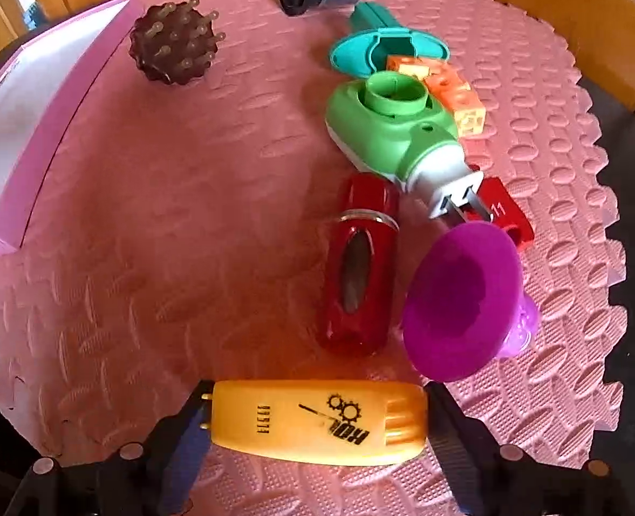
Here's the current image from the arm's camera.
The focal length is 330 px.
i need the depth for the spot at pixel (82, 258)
141 millimetres

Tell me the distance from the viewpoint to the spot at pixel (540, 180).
164 millimetres

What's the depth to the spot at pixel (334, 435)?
83 millimetres

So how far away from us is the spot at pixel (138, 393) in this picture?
116 millimetres

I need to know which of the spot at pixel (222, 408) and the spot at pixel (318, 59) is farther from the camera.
the spot at pixel (318, 59)

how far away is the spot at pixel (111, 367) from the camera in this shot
120 millimetres

